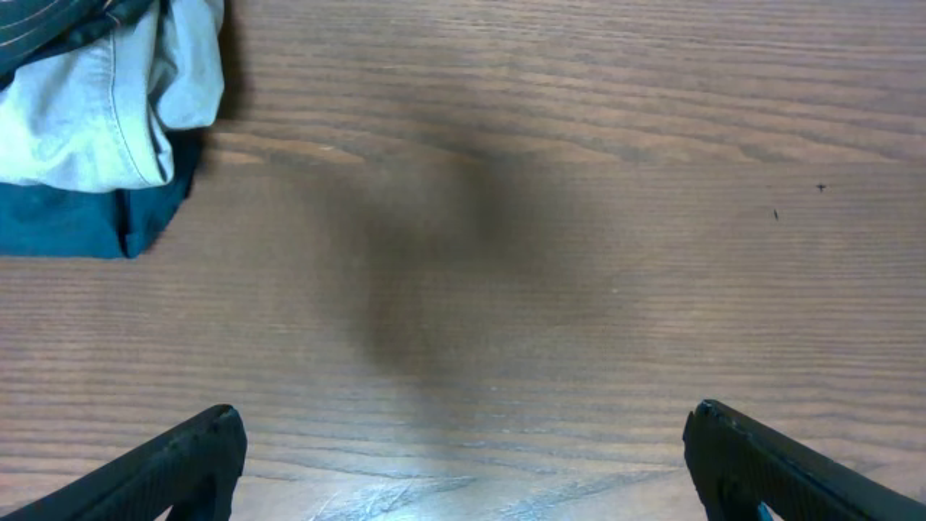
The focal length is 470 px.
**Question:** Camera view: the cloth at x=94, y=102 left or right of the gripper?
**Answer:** left

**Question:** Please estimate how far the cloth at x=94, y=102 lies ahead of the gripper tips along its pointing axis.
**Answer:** 162mm

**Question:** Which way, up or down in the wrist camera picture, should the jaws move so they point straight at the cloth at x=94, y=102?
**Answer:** up

